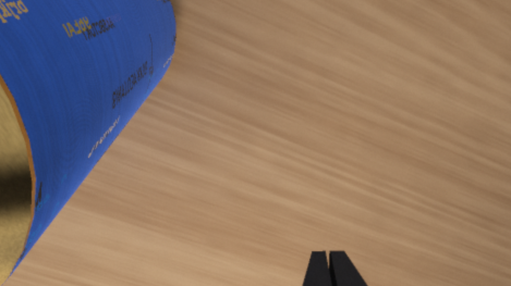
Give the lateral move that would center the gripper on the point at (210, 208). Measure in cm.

4.2 to the left

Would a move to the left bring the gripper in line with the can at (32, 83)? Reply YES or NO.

YES.

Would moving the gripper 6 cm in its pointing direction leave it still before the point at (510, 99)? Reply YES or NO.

YES.

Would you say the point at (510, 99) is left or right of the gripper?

right

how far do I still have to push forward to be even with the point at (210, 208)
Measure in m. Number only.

0.092

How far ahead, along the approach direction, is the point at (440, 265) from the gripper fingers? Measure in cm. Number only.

9.7

